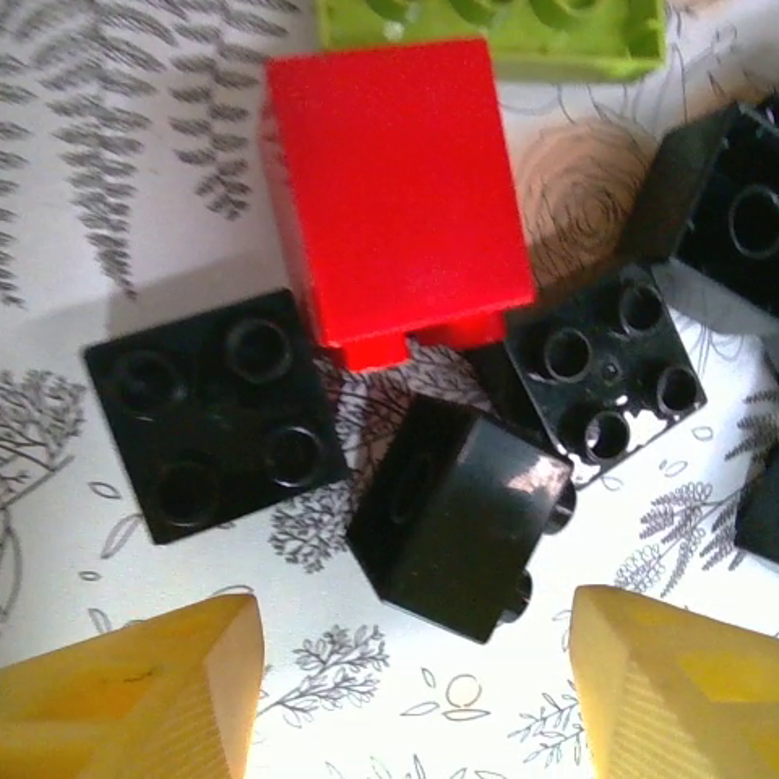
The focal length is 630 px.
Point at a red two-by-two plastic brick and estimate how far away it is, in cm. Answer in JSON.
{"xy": [387, 163], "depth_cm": 8.6}
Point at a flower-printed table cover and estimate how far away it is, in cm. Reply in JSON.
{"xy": [72, 193], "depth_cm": 10.4}
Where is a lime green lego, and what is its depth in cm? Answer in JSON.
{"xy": [541, 39], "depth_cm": 11.5}
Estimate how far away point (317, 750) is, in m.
0.120
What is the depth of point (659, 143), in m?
0.132
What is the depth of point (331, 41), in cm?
10.3
